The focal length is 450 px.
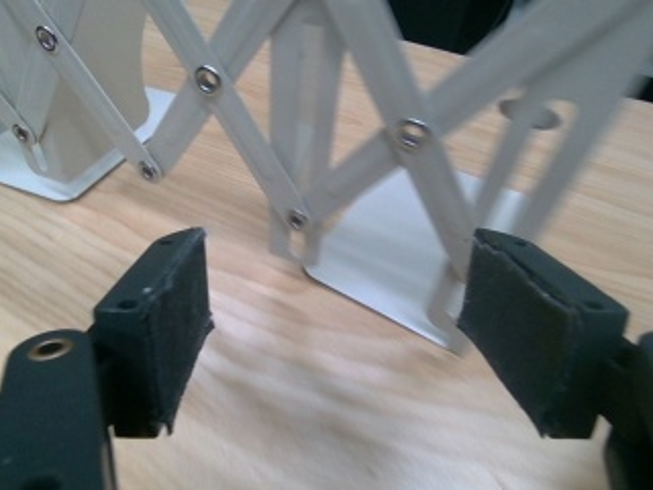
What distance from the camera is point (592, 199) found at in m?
0.292

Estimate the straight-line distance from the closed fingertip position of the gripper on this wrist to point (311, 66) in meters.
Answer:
0.074

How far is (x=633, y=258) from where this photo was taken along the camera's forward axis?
256mm

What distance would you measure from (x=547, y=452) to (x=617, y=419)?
0.394ft

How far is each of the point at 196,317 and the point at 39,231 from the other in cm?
17.6

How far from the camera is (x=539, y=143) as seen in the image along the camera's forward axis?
0.334 meters

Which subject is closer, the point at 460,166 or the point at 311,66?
the point at 311,66

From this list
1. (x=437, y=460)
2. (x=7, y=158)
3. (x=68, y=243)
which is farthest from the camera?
(x=7, y=158)

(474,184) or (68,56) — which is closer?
(68,56)

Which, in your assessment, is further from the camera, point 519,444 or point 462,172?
point 462,172

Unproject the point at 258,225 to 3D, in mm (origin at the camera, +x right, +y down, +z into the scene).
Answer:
(-38, -11, 242)

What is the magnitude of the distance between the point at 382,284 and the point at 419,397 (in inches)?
2.30

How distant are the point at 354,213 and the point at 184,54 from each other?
13.2 cm

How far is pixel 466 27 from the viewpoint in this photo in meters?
1.483

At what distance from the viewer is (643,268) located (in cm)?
25.1

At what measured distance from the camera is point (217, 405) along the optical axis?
0.556 feet

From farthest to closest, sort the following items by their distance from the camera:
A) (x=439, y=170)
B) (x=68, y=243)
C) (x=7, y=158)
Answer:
(x=7, y=158), (x=68, y=243), (x=439, y=170)

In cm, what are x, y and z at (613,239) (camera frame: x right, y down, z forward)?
(16.6, -0.3, 26.6)

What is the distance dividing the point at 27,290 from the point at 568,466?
0.237 m

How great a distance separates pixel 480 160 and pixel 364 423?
0.209 m

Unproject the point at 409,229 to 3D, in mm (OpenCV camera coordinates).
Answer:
(46, -9, 252)

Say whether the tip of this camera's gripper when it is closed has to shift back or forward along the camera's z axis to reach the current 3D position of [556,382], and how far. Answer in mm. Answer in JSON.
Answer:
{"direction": "back", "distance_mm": 37}

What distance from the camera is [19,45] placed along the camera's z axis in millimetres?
177

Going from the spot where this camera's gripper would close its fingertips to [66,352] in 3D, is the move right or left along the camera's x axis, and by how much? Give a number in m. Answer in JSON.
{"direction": "left", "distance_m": 0.041}

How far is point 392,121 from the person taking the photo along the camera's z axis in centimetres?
13.7

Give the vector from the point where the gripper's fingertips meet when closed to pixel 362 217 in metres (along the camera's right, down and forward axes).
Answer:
(0.018, -0.022, 0.143)

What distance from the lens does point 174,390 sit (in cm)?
8.0
